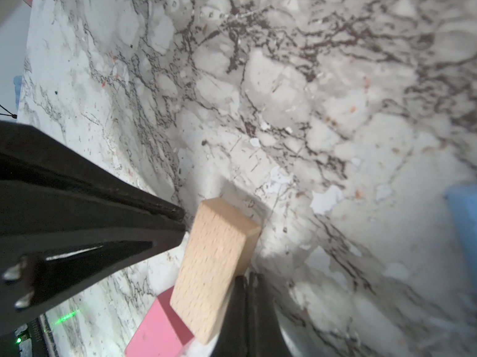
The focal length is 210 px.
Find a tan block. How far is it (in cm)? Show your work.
Position in the image: (224, 232)
Endpoints: (188, 328), (234, 207)
Size in the image = sqrt((234 - 188)^2 + (328 - 207)^2) = 129 px
Physical size: about 5.9 cm
Depth = focal length * physical size / size in the image = 210 * 5.9 / 129 = 9.6 cm
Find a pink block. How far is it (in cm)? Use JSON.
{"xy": [162, 337], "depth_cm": 11.6}
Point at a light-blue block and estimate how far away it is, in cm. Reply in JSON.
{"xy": [474, 203], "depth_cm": 5.1}
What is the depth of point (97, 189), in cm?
9.0
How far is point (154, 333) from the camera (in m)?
0.120
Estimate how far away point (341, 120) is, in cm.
7.9
